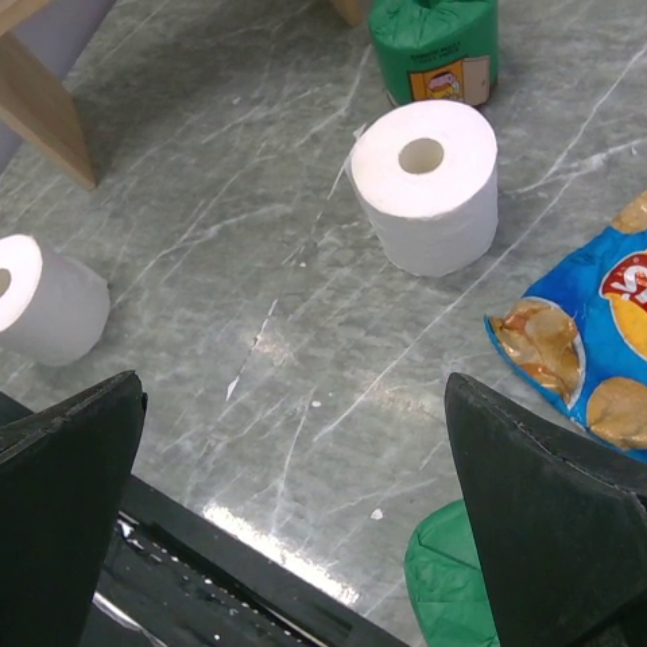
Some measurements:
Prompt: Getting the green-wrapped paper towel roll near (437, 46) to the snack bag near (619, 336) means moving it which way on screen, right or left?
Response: right

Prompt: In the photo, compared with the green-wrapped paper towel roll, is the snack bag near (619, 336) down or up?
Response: down

